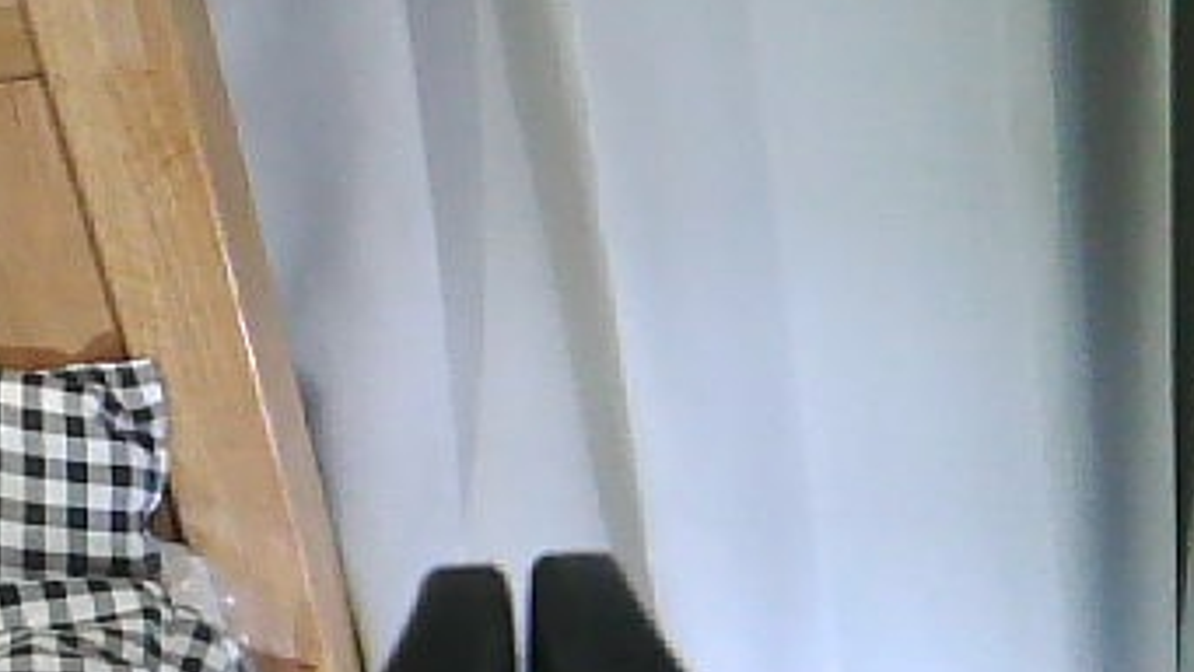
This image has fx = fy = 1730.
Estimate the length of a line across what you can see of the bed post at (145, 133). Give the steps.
Physical size ≈ 7.7 cm
Edge pixels: (71, 152), (230, 112)
Size in pixels = √((230 - 71)² + (152 - 112)²) = 164 px
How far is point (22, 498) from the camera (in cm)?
81.5
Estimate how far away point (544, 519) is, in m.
0.96
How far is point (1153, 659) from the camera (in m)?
1.16
